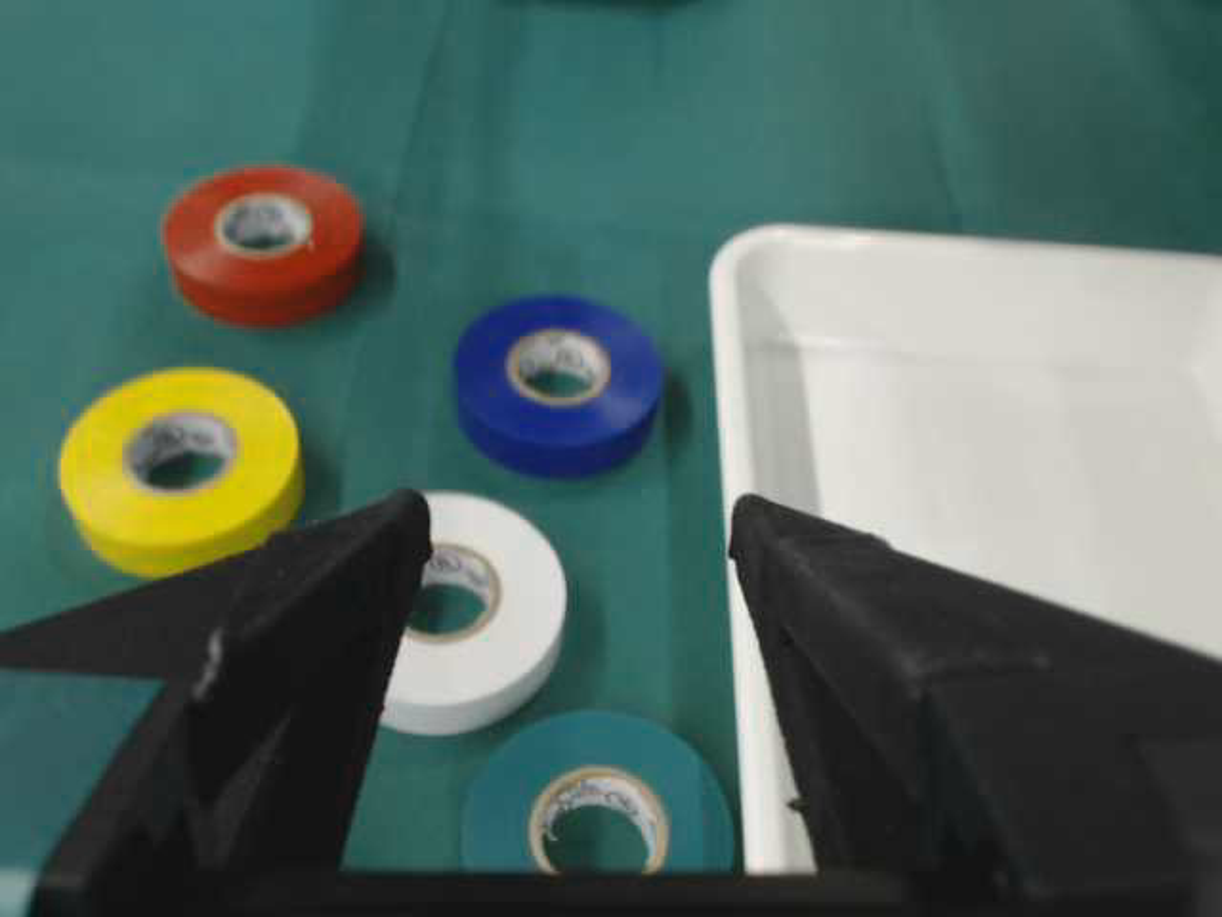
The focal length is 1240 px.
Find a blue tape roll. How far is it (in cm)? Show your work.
Location: (541, 434)
Edge pixels: (455, 386), (661, 386)
Apparent span = 661 - 455 = 206 px
True span ≈ 7.2 cm
Depth = focal length · true span / apparent span = 1240 · 7.2 / 206 = 43.3 cm
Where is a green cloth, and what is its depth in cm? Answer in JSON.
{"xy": [527, 144], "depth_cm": 55.4}
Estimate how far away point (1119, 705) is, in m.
0.084
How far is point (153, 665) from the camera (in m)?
0.091
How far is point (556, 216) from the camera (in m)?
0.522
